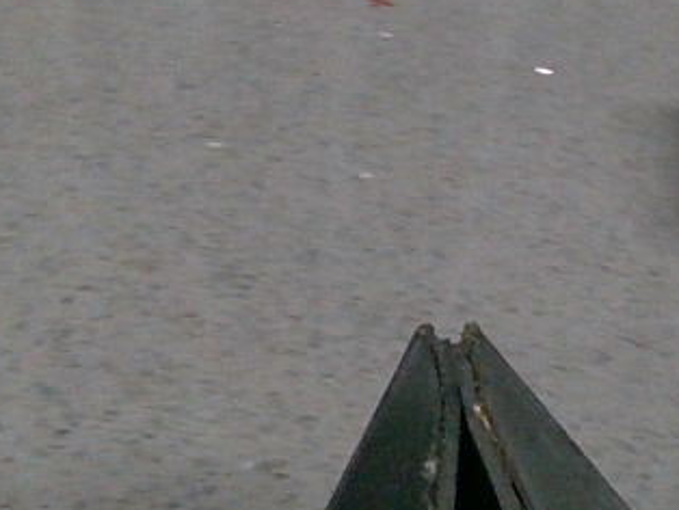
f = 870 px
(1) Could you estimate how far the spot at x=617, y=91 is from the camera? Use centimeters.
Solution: 36.8 cm.
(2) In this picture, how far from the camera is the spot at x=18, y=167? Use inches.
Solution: 11.9 in.
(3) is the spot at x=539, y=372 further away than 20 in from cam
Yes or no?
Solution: No.
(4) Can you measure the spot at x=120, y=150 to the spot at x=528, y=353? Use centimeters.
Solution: 16.4 cm.
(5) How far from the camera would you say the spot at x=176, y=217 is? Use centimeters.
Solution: 28.7 cm.
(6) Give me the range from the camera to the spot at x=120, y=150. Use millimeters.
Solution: 314 mm.
